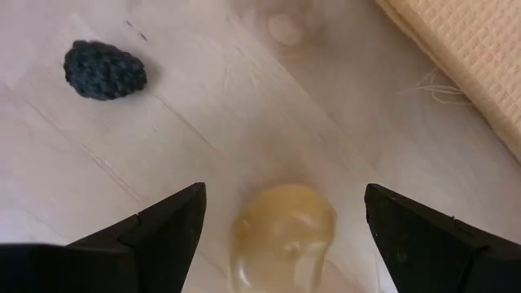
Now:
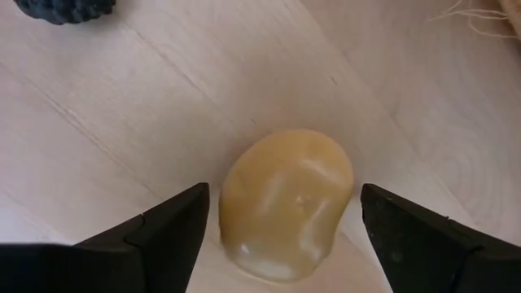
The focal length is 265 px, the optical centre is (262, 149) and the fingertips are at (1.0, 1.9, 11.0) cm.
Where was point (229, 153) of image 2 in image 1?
[236, 199]
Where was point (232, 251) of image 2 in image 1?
[234, 281]
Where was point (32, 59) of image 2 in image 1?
[80, 125]
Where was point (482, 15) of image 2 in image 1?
[442, 90]
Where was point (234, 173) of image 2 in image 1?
[241, 220]
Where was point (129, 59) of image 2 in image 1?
[154, 122]
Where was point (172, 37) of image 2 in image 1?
[189, 104]
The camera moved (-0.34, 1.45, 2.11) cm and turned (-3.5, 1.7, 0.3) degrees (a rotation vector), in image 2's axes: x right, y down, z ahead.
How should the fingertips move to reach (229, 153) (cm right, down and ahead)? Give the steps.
In image 1: (236, 199)
Lens distortion: small
With the camera's turn undone = (236, 199) rotated by (3.5, -1.7, -0.3) degrees = (229, 183)
Disparity in y = 183 - 153 = 30 px
Pixels from centre = 183 - 149 = 34 px
Depth = (focal length × move down - pixels from centre × move ahead) / disparity = (265 × 1.45 - 34 × 2.11) / 30 = (384.25 - 71.74) / 30 = 312.51 / 30 = 10.4 cm
Right of the camera = (x - centre x) × depth / focal length = (229 - 262) × 10.4 / 265 = -1.3 cm
Down from the camera = (y - centre y) × depth / focal length = (153 - 149) × 10.4 / 265 = 0.2 cm
Offset = (right, down, depth) - fingertips = (-1.3, 0.2, 10.4) - (1.0, 1.9, 11.0) = (-2.3, -1.7, -0.6) cm
If I closed now, would that point be between the fingertips? no
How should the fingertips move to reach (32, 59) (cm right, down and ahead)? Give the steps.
In image 1: (80, 125)
Lens distortion: small
With the camera's turn undone = (80, 125) rotated by (3.5, -1.7, -0.3) degrees = (67, 109)
Disparity in y = 109 - 59 = 50 px
Pixels from centre = 109 - 149 = -40 px
Depth = (focal length × move down - pixels from centre × move ahead) / disparity = (265 × 1.45 - (-40) × 2.11) / 50 = (384.25 - (-84.4)) / 50 = 468.65 / 50 = 9.4 cm
Right of the camera = (x - centre x) × depth / focal length = (32 - 262) × 9.4 / 265 = -8.2 cm
Down from the camera = (y - centre y) × depth / focal length = (59 - 149) × 9.4 / 265 = -3.2 cm
Offset = (right, down, depth) - fingertips = (-8.2, -3.2, 9.4) - (1.0, 1.9, 11.0) = (-9.2, -5.1, -1.6) cm
If I closed now, would that point be between the fingertips? no
